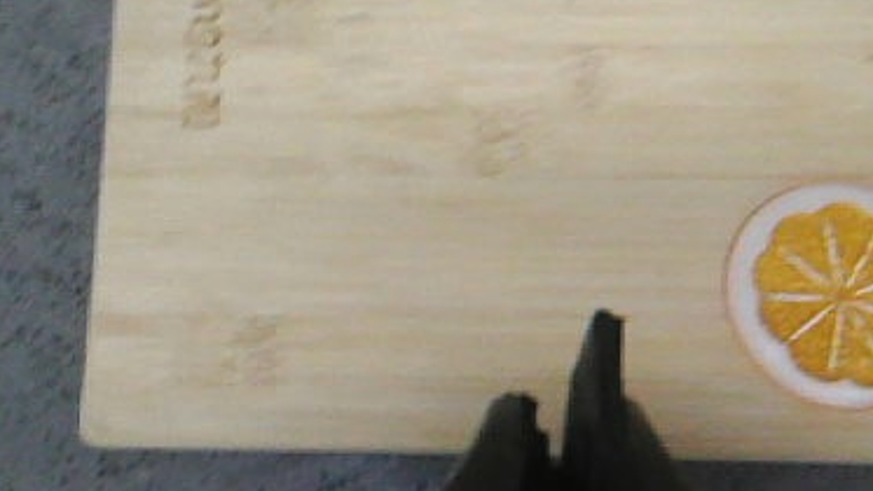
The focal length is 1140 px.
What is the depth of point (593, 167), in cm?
30.3
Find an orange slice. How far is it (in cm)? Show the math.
Pixel: (843, 286)
Edges: (844, 185), (844, 405)
Span in the image = 405 - 185 = 220 px
Physical span: about 5.6 cm
Distance from the camera = focal length * physical span / span in the image = 1140 * 5.6 / 220 = 29.0 cm
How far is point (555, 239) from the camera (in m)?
0.299
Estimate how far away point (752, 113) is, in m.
0.304
